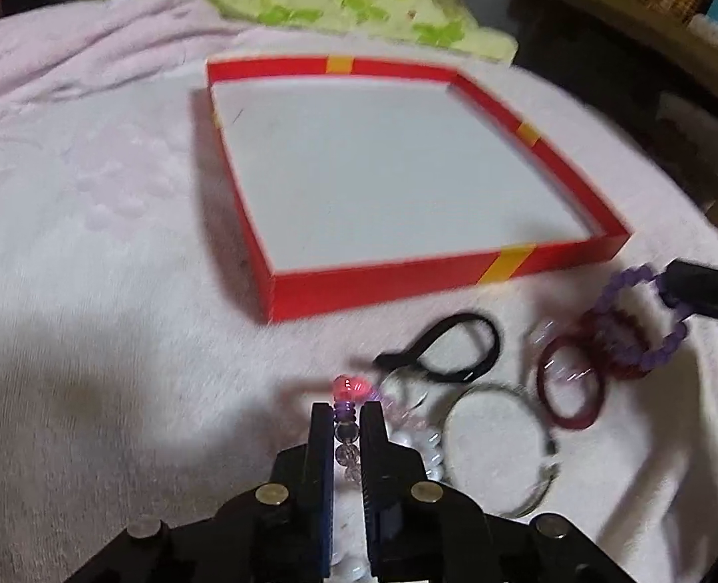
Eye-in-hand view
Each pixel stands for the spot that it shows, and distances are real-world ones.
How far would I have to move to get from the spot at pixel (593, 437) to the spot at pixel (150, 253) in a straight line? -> 9.6 inches.
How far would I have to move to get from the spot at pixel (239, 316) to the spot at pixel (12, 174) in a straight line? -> 9.0 inches.
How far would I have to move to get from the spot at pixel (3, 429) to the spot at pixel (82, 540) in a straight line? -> 2.4 inches.
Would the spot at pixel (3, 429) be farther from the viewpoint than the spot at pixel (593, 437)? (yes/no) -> No.
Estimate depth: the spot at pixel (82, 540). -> 3.9 inches.
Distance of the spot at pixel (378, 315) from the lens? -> 7.6 inches.
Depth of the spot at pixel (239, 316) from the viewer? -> 7.0 inches.
